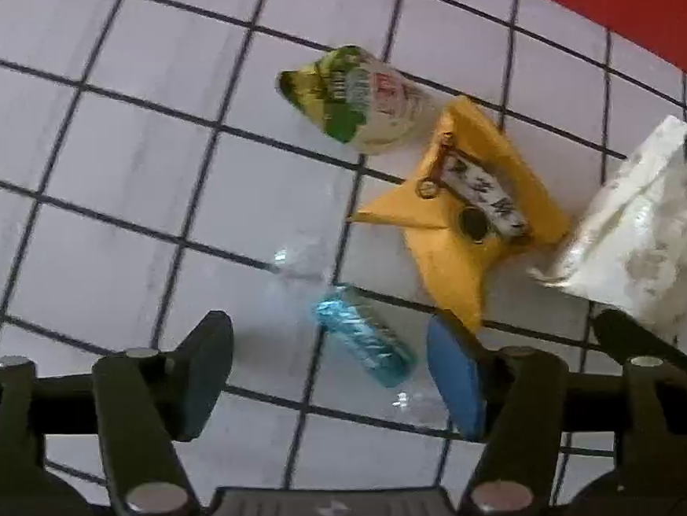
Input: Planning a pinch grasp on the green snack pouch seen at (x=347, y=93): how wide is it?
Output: 1.5 in
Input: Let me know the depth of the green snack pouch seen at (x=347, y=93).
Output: 7.1 in
